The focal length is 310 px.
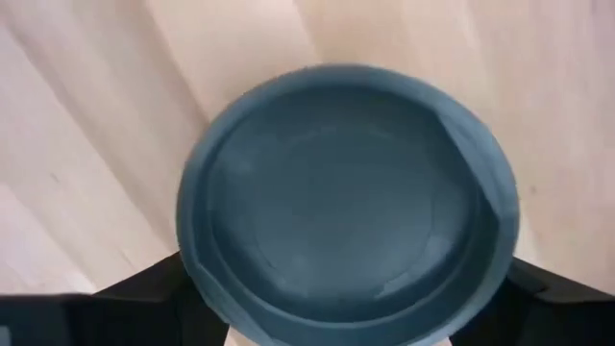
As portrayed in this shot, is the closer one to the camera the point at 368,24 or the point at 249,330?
the point at 249,330

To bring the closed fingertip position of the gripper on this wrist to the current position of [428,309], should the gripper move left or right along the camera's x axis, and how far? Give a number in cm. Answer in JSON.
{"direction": "right", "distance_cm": 1.9}

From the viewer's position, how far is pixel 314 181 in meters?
0.075

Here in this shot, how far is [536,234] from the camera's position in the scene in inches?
4.65

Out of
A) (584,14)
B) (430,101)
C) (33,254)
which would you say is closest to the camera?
(430,101)

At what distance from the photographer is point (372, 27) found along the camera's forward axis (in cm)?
9.7

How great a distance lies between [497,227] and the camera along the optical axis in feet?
0.216

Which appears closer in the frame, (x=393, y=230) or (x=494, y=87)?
(x=393, y=230)

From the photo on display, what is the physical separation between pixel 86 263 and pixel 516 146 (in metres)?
0.179

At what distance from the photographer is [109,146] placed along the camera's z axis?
11.6cm

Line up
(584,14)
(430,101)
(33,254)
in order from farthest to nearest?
(33,254), (584,14), (430,101)

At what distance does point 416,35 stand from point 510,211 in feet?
0.200

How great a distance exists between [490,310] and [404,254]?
0.022 meters

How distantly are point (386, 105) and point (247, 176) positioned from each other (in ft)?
0.116

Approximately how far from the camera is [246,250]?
0.077 metres

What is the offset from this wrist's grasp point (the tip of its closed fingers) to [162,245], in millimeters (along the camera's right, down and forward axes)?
(-70, 11, 21)

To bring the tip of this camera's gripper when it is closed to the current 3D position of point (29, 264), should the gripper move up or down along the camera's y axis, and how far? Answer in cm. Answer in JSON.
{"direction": "down", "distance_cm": 2.1}

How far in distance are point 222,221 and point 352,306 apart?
1.55 inches

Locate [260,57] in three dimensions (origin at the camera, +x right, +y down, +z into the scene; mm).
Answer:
(-15, -39, 102)

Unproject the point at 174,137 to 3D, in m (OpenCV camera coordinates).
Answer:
(-0.048, -0.014, 0.113)

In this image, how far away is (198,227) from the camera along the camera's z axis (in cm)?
7.0

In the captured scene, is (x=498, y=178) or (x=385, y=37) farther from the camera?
(x=385, y=37)

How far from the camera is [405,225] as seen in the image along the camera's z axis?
0.075 meters

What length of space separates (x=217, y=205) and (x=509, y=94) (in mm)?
98

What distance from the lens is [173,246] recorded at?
130mm

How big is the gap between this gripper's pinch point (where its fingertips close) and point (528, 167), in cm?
7.2

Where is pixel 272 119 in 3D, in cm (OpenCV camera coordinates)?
(-0.7, -1.2, 6.9)
